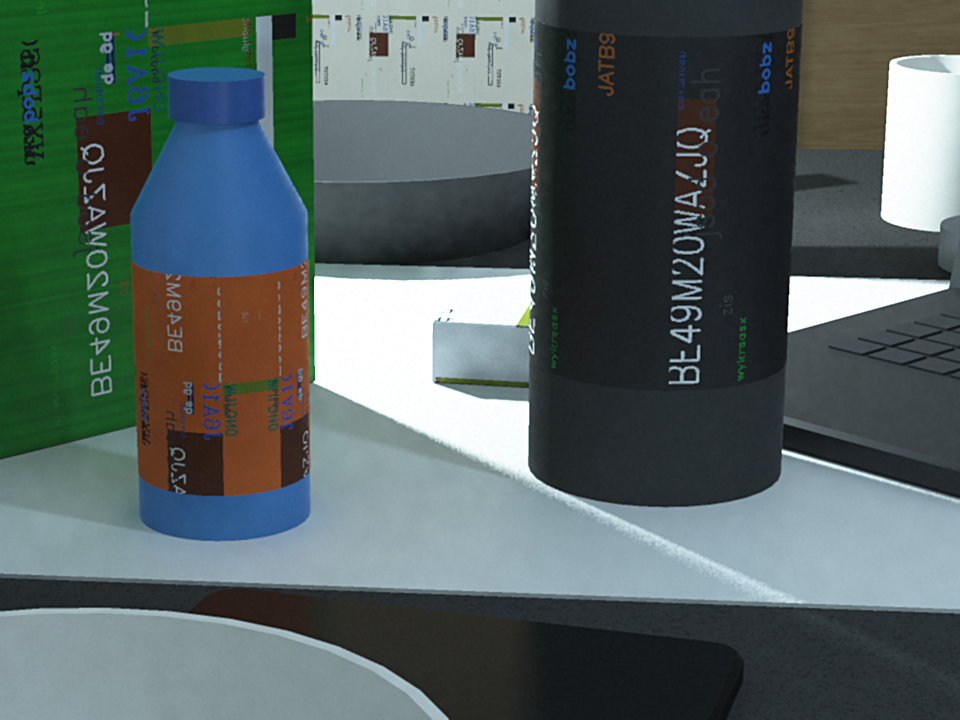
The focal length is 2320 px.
[request] Quick one: depth of point [854, 18]?
[reply] 126.3 inches.
[request] Out of point [581, 503] and point [348, 118], which one is the farther away?
[reply] Point [348, 118].
[request] camera-to-bottle at [221, 321] minus camera-to-point [727, 677]?
[reply] 3.9 inches.
[request] Which one is more in the foreground, point [236, 353] or point [278, 13]?
[reply] Point [236, 353].
[request] Give the depth of point [663, 135] relative to the camera.
[reply] 28.8 inches.
